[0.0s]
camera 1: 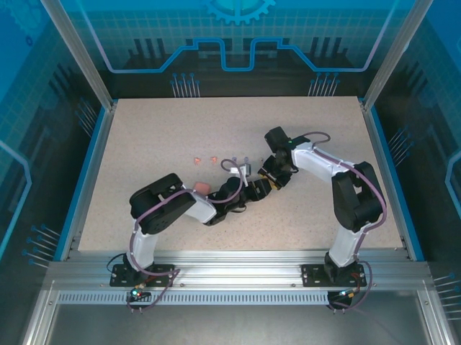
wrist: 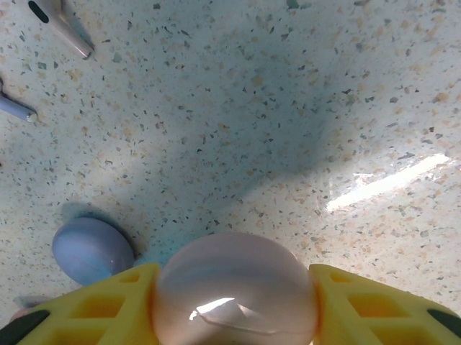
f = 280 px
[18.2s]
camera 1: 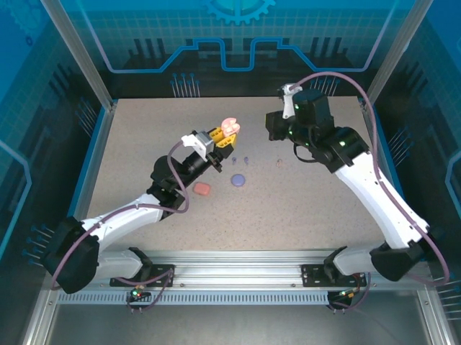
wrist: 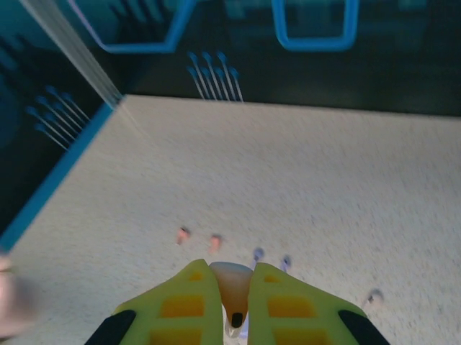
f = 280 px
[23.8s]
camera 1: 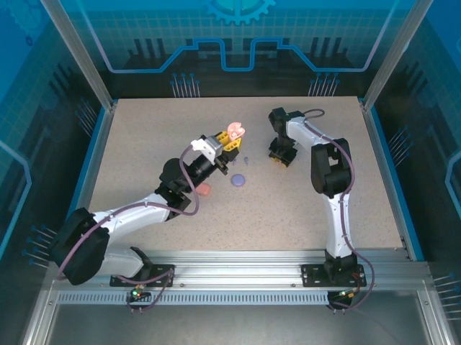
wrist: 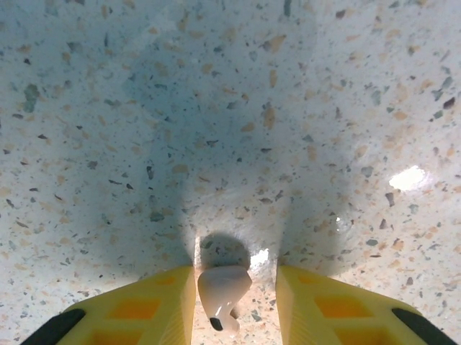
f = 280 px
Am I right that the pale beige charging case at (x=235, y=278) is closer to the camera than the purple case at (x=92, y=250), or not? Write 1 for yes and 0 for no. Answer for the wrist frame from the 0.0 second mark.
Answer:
1
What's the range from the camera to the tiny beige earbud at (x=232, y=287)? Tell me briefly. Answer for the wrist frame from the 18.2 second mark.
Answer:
Depth: 0.084 m.
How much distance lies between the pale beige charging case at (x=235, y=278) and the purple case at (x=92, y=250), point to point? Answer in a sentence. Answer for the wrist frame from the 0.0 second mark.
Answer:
My estimate is 0.110 m.
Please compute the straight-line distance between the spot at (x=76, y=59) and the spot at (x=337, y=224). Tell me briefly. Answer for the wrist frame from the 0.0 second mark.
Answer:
Close to 0.137 m.
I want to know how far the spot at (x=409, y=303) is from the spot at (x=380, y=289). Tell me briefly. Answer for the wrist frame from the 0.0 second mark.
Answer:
Approximately 0.007 m.
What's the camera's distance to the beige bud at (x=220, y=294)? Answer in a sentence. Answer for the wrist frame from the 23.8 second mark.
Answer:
It's about 0.081 m away.
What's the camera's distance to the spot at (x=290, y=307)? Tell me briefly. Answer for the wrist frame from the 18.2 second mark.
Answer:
Close to 0.072 m.
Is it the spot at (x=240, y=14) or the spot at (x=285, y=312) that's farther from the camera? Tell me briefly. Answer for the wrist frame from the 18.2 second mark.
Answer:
the spot at (x=240, y=14)
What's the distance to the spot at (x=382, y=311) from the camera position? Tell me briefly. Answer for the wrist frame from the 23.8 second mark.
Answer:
Approximately 0.062 m.
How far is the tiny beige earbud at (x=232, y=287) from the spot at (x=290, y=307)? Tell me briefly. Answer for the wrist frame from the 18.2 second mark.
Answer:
Roughly 0.020 m.
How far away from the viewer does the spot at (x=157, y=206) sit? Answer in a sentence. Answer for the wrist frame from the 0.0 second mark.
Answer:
Its depth is about 0.151 m.
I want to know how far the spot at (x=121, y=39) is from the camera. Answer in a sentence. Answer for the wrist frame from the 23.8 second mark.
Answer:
That's 0.064 m.
